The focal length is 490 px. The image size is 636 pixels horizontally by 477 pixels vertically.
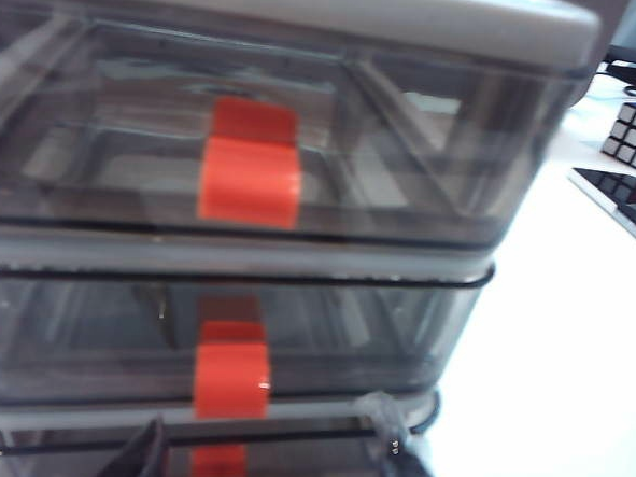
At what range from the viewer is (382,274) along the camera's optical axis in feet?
0.376

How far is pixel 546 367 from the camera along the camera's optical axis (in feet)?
0.803

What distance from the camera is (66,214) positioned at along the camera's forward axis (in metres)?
0.092

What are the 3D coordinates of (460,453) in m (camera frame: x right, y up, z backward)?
(0.056, -0.085, -0.193)

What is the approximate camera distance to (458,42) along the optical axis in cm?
8.9

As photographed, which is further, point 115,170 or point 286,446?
point 286,446

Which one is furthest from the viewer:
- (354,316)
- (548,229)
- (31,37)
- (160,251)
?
(548,229)

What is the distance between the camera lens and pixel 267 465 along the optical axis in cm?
14.5

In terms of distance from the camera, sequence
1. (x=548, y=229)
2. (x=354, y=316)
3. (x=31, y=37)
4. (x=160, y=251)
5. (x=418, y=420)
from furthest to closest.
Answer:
(x=548, y=229), (x=418, y=420), (x=354, y=316), (x=160, y=251), (x=31, y=37)

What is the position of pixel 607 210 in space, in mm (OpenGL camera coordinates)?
(252, 24, -427)

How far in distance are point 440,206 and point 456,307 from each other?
1.29 inches

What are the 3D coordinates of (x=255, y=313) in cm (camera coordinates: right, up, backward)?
(-1.5, -1.8, -11.8)

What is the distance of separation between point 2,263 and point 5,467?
0.067 m

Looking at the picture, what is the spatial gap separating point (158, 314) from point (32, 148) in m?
0.045

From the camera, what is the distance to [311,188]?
102 millimetres

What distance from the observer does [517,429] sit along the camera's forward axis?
0.684 feet

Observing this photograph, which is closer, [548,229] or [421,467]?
[421,467]

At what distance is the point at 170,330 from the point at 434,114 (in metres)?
0.076

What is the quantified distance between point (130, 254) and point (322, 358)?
2.29 inches

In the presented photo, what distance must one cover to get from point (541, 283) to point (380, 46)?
0.875 feet

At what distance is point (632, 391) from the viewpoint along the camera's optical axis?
241mm

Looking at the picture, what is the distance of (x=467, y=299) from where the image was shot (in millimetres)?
128

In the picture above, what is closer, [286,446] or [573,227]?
[286,446]
